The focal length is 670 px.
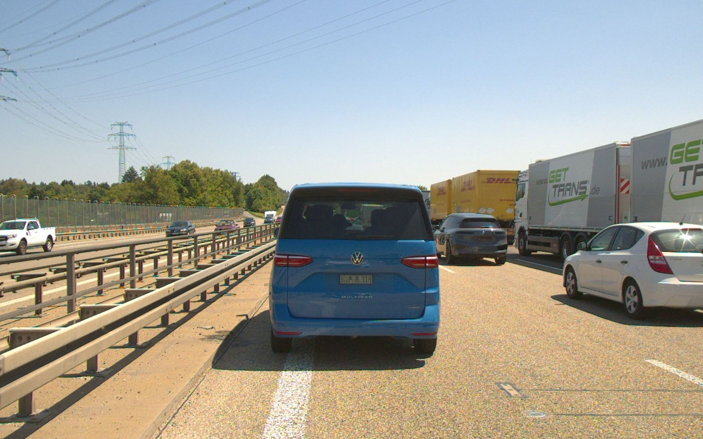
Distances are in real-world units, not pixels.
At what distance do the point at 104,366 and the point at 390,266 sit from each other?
2.91 m

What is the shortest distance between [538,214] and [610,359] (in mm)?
19325

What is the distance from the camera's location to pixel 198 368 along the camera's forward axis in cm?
638

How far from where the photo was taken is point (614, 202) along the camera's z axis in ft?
62.4

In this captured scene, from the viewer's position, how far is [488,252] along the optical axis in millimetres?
22170

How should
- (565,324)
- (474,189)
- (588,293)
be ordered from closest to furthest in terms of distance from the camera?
(565,324)
(588,293)
(474,189)

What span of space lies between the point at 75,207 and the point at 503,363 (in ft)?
203

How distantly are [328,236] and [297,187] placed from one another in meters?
0.62

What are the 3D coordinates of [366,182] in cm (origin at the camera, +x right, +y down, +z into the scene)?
(17, -40, 754)

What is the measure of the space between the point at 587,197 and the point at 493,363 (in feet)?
51.0

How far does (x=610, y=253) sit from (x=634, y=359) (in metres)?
4.47

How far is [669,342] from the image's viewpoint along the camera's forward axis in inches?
339

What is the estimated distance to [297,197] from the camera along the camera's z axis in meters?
6.97

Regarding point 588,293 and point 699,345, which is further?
point 588,293

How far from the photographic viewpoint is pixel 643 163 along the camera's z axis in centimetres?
1740

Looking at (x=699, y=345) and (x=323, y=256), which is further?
(x=699, y=345)

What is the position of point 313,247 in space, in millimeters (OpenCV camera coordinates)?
(-392, 272, 6861)

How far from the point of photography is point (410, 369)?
6.89 m

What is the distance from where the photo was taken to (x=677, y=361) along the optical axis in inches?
290

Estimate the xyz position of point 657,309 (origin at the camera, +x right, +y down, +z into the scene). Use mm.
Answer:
(4607, 1289, 10103)

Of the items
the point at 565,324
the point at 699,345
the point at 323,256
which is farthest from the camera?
the point at 565,324

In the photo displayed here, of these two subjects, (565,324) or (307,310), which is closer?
(307,310)

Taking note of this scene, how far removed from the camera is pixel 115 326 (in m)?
5.66
